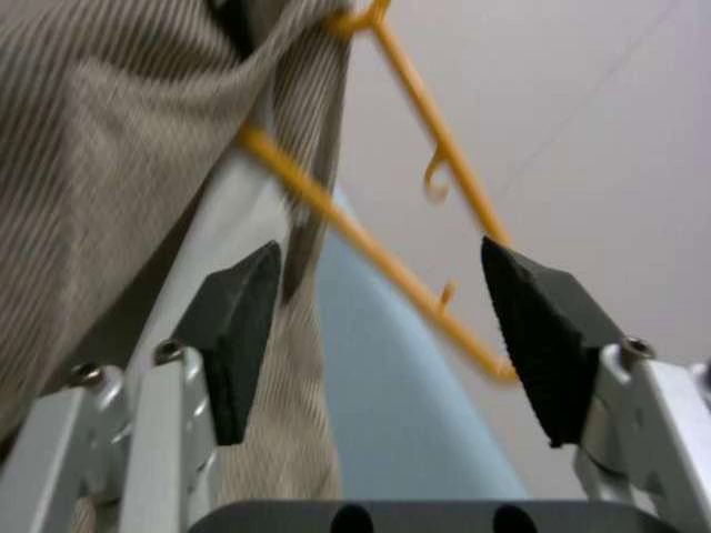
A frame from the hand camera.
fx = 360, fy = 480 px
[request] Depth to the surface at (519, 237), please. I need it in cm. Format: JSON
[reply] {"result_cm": 62.8}
